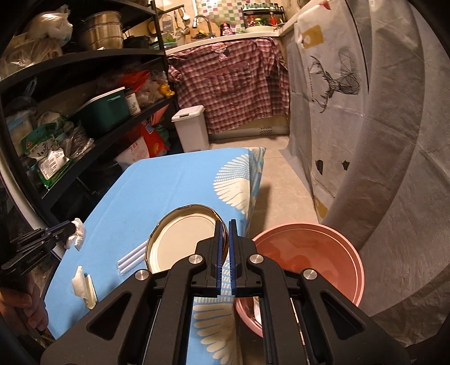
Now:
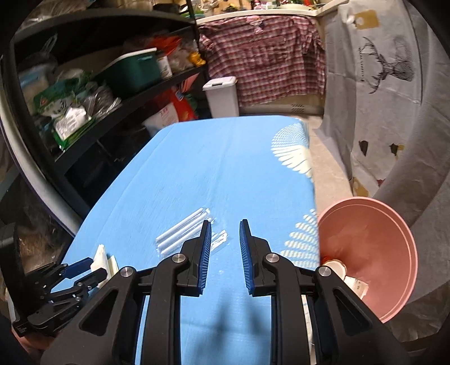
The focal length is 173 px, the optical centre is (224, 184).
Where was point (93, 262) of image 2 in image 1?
[74, 278]
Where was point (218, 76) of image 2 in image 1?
[187, 105]
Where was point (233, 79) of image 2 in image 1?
[200, 108]
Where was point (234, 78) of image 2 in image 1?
[201, 107]
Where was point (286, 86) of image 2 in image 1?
[251, 110]
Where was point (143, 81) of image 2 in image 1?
[112, 121]
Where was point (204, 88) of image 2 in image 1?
[173, 119]
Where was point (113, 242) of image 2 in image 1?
[89, 263]
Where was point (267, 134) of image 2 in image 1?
[213, 169]
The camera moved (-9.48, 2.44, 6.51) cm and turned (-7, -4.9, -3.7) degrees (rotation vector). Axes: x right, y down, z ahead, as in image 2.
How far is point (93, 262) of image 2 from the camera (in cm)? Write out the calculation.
In image 1: (74, 278)
Lens distortion: too large to triangulate
Depth ~ 18.3 cm
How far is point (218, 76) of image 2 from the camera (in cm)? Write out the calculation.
In image 1: (187, 105)
Lens distortion: too large to triangulate
Depth ~ 105.4 cm
